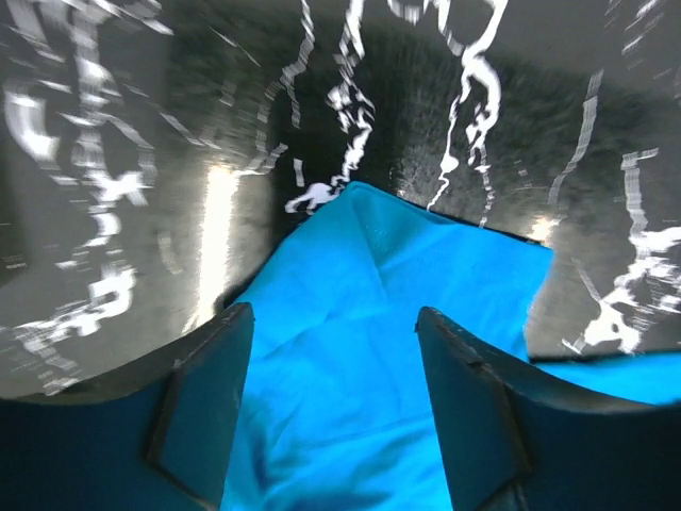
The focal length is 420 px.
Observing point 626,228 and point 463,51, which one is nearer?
point 463,51

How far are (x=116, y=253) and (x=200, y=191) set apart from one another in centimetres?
4.9

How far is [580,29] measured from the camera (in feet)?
0.52

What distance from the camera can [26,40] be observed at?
15.2cm

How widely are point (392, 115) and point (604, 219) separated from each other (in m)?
0.11

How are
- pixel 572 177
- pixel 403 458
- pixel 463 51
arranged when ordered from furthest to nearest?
pixel 403 458
pixel 572 177
pixel 463 51

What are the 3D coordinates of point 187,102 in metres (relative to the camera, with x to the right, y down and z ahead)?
(-0.061, -0.062, 0.162)

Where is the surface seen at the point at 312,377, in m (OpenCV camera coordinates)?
(-0.015, 0.059, 0.207)

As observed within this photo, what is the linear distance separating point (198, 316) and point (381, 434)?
114mm

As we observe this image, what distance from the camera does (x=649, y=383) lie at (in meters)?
0.22

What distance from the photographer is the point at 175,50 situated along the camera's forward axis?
0.15 m

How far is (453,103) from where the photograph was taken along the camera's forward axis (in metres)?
0.17

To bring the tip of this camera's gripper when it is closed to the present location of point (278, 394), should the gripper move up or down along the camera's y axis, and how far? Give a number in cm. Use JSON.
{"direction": "down", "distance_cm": 4.8}

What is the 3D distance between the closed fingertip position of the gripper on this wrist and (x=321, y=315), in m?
0.04

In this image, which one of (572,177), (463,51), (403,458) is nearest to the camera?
(463,51)

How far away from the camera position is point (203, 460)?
100 millimetres

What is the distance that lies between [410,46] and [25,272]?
0.631ft

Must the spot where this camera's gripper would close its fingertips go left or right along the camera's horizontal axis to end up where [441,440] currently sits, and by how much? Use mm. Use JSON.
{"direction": "right", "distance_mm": 30}

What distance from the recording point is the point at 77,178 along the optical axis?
6.72 inches

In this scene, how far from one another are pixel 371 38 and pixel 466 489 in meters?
0.15

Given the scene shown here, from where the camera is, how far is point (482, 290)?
0.20 meters

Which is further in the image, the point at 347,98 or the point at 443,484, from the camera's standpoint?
the point at 443,484

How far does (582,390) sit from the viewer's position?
3.11 inches

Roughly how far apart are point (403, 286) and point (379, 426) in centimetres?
8.1

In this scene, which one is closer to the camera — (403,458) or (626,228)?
(626,228)

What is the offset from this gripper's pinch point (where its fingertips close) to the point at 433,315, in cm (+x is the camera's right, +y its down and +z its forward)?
(3.1, -0.1, -1.6)

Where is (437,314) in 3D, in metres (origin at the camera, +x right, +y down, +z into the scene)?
(0.031, 0.018, 0.134)
